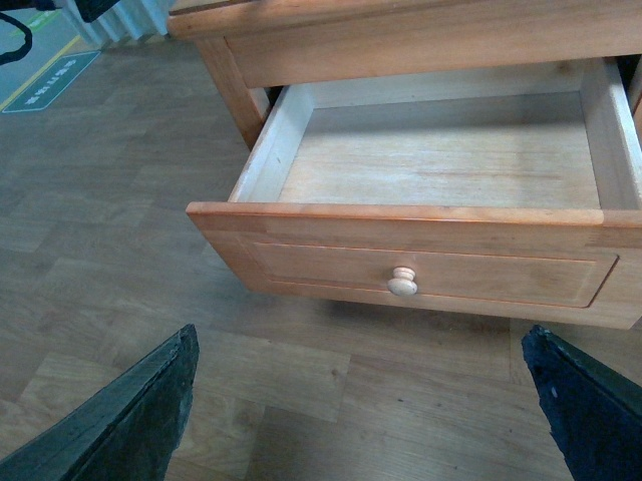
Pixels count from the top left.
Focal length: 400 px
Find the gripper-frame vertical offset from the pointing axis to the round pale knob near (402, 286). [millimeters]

down 120 millimeters

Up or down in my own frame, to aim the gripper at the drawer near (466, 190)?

down

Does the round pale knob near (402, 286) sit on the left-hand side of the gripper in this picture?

no

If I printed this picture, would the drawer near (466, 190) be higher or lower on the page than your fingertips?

higher

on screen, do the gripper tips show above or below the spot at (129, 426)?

above

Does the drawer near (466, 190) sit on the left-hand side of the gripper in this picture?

no

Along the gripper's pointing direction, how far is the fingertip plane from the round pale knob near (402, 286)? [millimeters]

188 millimeters

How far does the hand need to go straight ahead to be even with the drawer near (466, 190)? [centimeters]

31.4 centimeters

